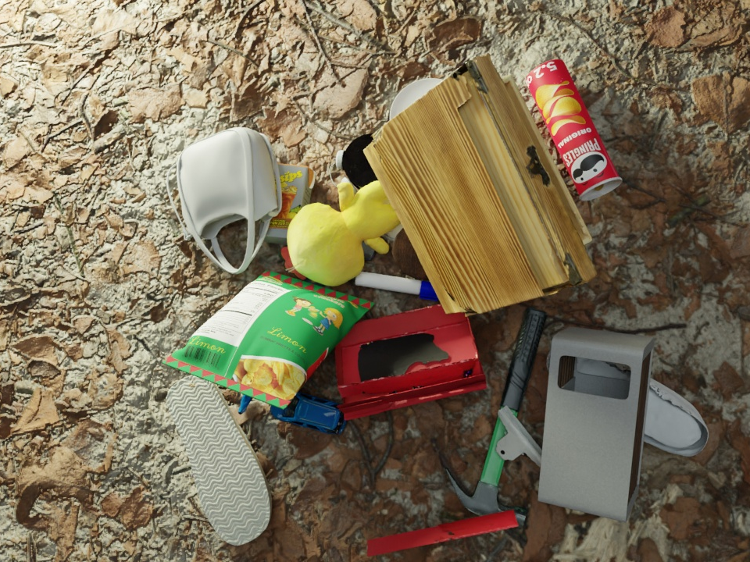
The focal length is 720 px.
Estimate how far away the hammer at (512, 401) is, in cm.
107.6
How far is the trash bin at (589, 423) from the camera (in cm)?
97.7
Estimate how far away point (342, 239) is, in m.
1.050
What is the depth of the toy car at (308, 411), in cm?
109.7
